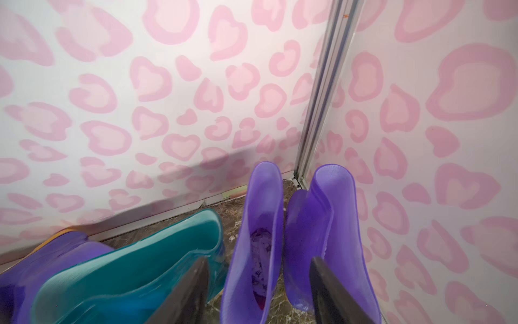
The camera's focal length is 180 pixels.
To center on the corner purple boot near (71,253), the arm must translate left.
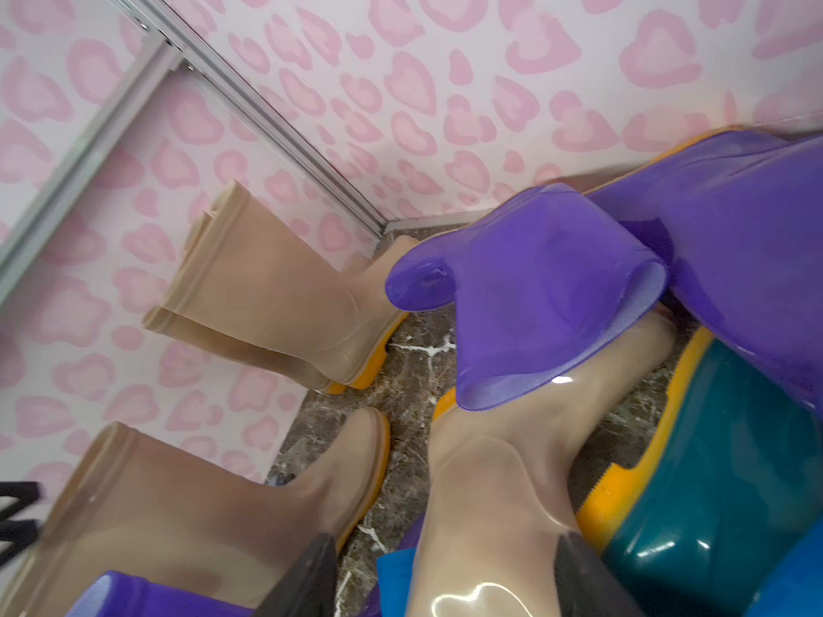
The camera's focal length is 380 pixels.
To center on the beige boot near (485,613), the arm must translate right.
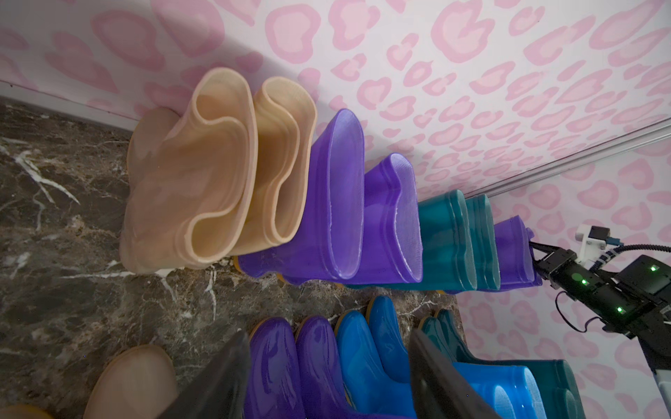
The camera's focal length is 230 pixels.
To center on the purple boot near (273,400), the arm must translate left.
